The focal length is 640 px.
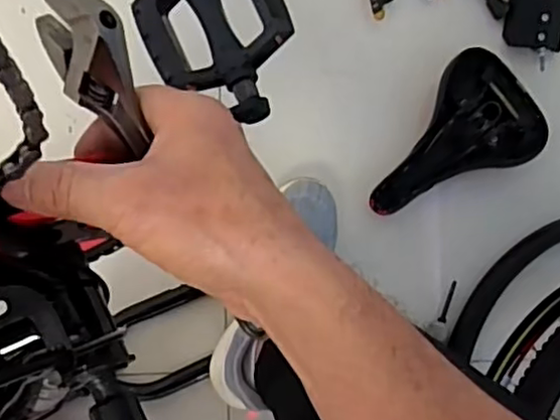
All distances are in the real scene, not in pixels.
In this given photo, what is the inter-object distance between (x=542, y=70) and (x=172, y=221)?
718 mm

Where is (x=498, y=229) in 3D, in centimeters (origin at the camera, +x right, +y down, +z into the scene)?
(29.8, 2.7, 85.7)

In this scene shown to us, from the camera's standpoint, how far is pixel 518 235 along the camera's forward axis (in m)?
0.84

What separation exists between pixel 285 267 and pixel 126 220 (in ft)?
0.22

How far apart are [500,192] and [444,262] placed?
5.06 inches

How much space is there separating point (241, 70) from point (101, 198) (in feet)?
0.60

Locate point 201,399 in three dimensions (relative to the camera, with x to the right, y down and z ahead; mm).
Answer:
(-100, 245, 813)

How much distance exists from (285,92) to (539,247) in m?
0.39

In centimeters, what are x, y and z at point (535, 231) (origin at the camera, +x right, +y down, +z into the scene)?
(34.4, 2.9, 84.1)

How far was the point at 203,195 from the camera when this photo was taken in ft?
0.89

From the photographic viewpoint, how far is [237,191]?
272mm

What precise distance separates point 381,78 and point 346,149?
0.356 ft

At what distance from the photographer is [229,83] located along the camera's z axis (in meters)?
0.44

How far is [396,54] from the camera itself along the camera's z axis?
88.9 centimetres

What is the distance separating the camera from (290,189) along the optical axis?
0.76 m

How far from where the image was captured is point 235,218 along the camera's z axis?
0.875ft

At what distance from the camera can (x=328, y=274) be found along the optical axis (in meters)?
0.26

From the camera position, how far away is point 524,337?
681mm
